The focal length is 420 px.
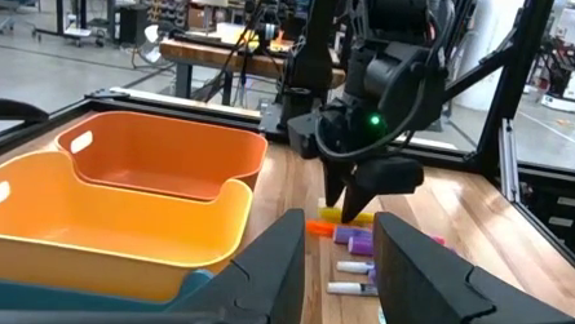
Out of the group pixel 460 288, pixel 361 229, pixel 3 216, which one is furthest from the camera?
pixel 361 229

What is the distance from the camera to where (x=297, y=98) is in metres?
0.72

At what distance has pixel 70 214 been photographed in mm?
430

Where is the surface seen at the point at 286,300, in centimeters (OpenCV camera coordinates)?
(0.0, 2.3, 7.1)

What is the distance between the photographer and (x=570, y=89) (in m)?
4.03

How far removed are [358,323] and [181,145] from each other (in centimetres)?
32.6

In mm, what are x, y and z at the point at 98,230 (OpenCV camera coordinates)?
(-190, 69, 432)

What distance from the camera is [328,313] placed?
381 millimetres

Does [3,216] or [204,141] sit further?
[204,141]

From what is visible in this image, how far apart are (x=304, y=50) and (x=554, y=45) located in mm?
4481

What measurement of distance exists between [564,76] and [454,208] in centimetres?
436.3

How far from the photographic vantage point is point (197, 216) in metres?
0.42

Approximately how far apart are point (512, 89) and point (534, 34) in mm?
101

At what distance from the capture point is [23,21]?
4.82m

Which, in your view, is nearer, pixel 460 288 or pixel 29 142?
pixel 460 288

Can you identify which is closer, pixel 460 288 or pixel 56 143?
pixel 460 288

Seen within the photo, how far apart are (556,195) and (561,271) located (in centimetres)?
39.5

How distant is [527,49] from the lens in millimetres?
716

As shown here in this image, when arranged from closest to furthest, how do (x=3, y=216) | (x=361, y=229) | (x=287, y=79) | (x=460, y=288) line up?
(x=460, y=288) < (x=3, y=216) < (x=361, y=229) < (x=287, y=79)

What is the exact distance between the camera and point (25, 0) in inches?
173.52

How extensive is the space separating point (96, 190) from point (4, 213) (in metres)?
0.08

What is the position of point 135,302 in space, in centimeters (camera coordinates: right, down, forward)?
(-9.8, 9.1, 27.7)

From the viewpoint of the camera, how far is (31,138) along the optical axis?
24.87 inches
